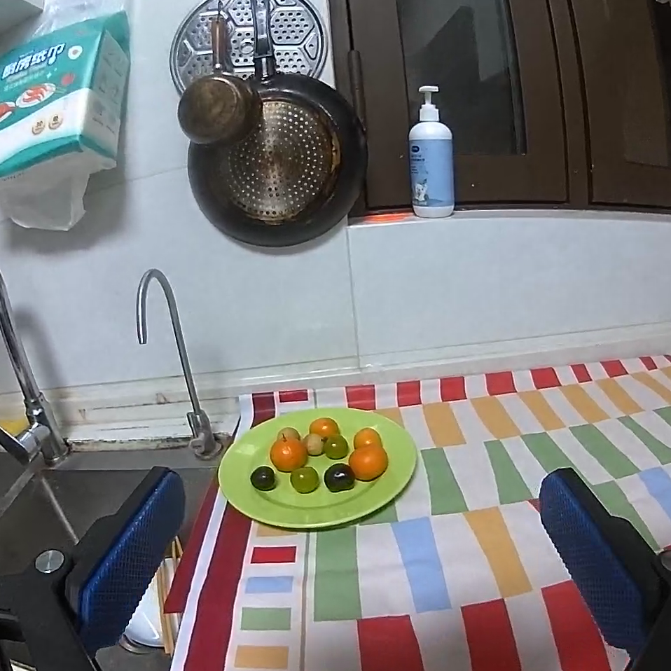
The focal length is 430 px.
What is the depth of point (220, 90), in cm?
39.0
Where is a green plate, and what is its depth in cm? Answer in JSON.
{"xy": [283, 506], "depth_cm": 40.7}
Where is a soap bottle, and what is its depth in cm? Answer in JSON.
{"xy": [431, 139], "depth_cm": 52.1}
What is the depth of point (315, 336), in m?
0.606
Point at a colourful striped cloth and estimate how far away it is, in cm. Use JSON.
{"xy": [427, 642], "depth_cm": 25.8}
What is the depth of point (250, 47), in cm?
44.3
